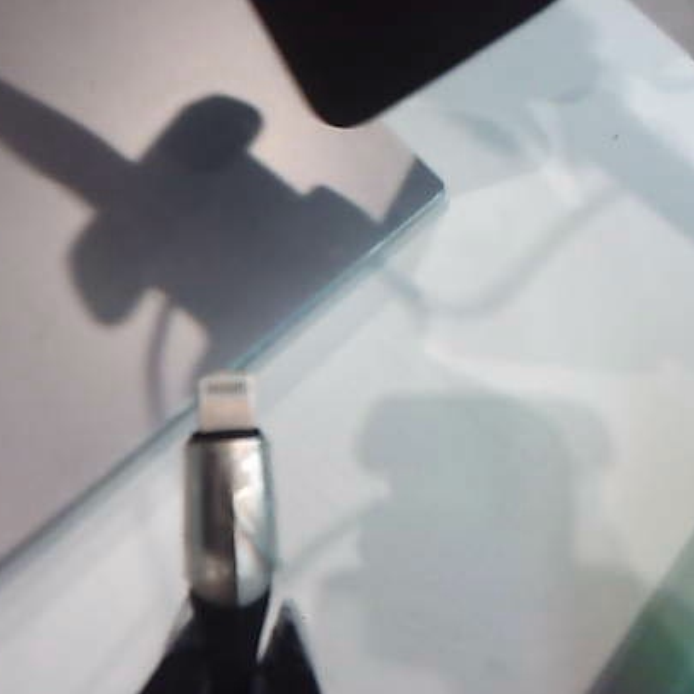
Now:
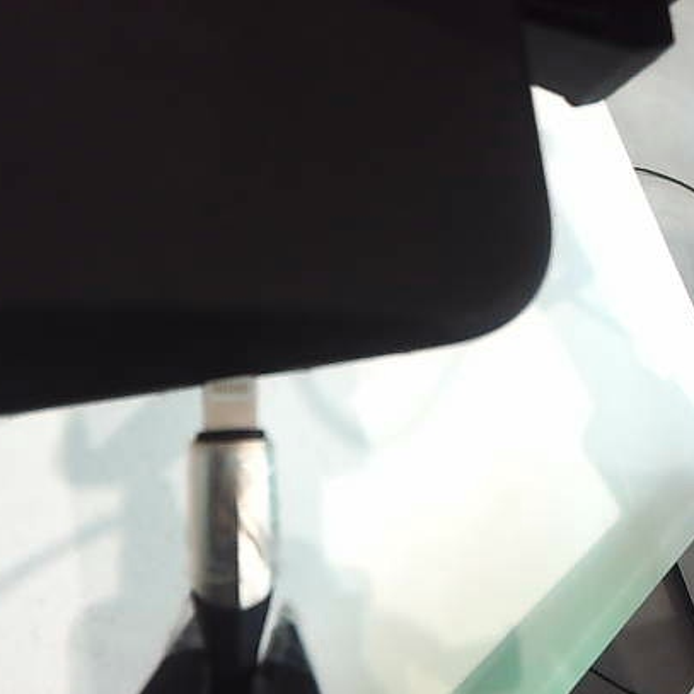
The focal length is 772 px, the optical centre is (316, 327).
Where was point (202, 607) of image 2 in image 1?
on the gripper
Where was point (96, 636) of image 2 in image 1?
[325, 598]
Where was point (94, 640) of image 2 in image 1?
[325, 600]
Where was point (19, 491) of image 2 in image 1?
hidden
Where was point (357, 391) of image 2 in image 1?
[479, 348]
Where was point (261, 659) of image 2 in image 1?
on the gripper
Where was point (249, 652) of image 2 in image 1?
on the gripper
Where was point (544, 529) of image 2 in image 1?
out of view
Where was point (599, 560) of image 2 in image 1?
out of view
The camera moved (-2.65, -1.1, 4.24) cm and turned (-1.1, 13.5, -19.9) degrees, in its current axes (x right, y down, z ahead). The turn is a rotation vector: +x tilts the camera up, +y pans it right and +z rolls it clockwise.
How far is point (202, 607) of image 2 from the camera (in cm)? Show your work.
Match in image 1: it moves with the camera, so can't triangulate
Depth by eye ≈ 8.6 cm
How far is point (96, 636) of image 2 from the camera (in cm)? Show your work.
Match in image 1: (325, 598)
Lens distortion: small
Corrected for the turn = (325, 598) rotated by (1.1, -13.5, 19.9) degrees = (50, 546)
Disparity in y = 546 - 636 = -90 px
Pixels from centre = 546 - 327 = 219 px
Depth = (focal length * move down - pixels from centre * move ahead) / disparity = (772 * (-1.1) - 219 * 4.24) / (-90) = (-849.2 - 928.56) / (-90) = -1777.76 / (-90) = 19.8 cm
